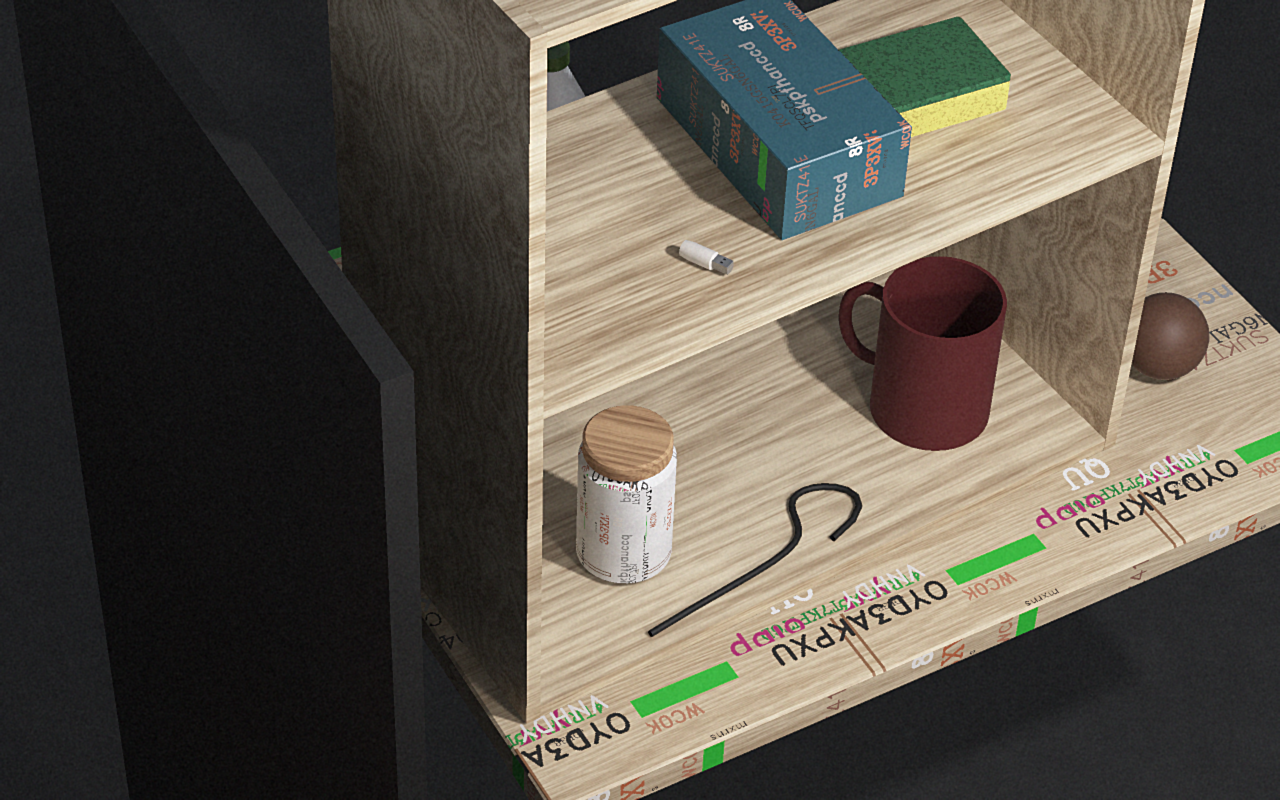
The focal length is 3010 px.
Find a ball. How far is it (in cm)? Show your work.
Position in the image: (1170, 337)
Edge pixels: (1164, 379), (1181, 295)
Span in the image = sqrt((1181 - 1164)**2 + (379 - 295)**2) = 86 px
Real span ~ 6.5 cm
Depth = focal length * real span / span in the image = 3010 * 6.5 / 86 = 227.5 cm
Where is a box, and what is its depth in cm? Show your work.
Position in the image: (782, 114)
Edge pixels: (699, 15), (868, 208)
Span in the image = sqrt((868 - 699)**2 + (208 - 15)**2) = 257 px
Real span ~ 17.8 cm
Depth = focal length * real span / span in the image = 3010 * 17.8 / 257 = 208.5 cm
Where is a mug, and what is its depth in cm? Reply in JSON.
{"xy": [924, 369], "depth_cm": 217.4}
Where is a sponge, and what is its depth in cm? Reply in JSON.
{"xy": [934, 74], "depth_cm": 203.4}
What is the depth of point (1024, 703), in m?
2.988
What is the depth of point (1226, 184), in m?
3.561
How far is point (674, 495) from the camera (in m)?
2.100
